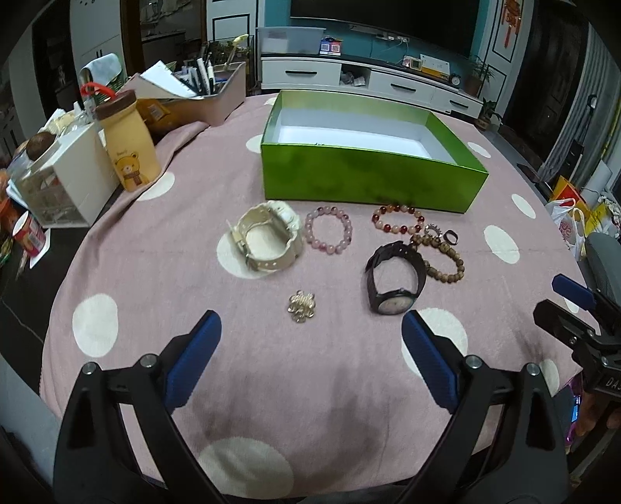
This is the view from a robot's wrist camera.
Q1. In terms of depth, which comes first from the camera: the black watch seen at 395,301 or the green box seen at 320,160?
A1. The black watch

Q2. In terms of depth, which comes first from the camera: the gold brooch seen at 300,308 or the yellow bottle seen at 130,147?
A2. The gold brooch

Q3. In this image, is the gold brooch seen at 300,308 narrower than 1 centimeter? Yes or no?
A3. No

